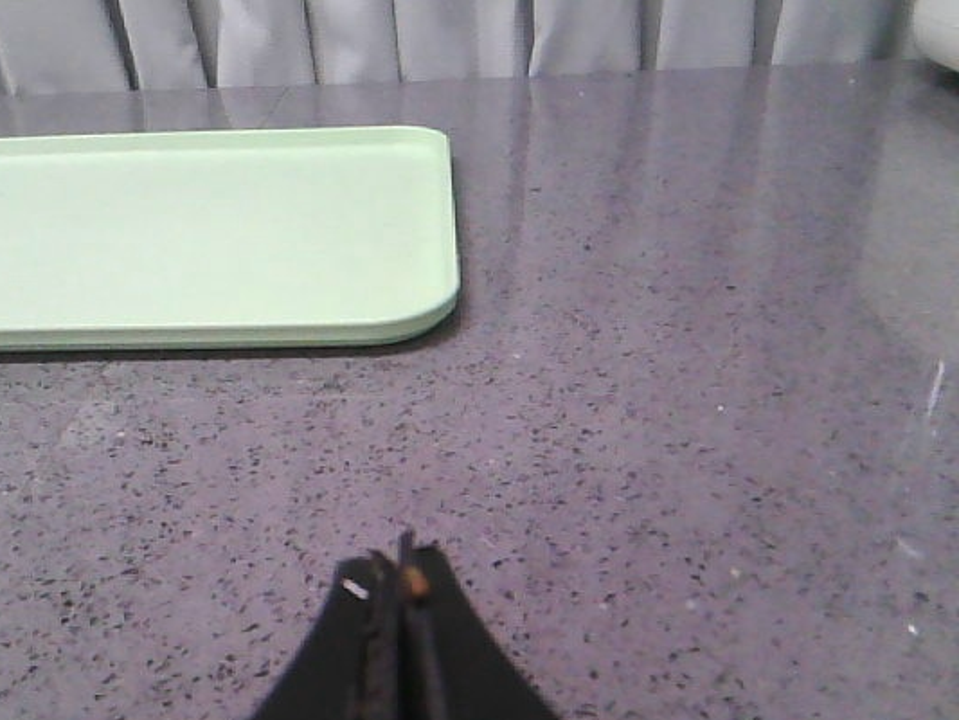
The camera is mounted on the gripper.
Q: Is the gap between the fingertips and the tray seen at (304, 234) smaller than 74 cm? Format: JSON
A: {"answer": true}
